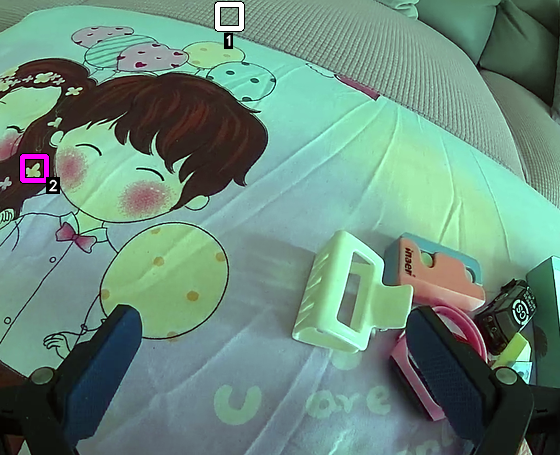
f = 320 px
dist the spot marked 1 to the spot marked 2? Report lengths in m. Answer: Around 0.316 metres
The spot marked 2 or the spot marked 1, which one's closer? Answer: The spot marked 2
